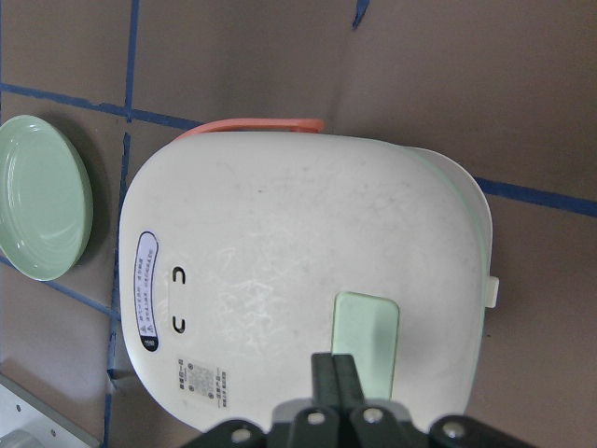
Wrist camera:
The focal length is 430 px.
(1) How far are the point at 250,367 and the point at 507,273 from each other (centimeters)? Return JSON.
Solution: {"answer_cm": 21.3}
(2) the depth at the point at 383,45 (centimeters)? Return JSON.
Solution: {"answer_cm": 33.6}
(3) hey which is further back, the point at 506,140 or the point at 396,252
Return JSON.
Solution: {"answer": "point at 506,140"}
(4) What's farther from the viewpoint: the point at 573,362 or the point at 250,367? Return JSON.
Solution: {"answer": "point at 573,362"}
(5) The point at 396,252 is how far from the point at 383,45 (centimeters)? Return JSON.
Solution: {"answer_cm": 23.0}
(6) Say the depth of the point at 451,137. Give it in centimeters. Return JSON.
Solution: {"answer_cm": 32.2}
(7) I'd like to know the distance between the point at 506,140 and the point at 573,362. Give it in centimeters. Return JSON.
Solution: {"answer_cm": 16.3}
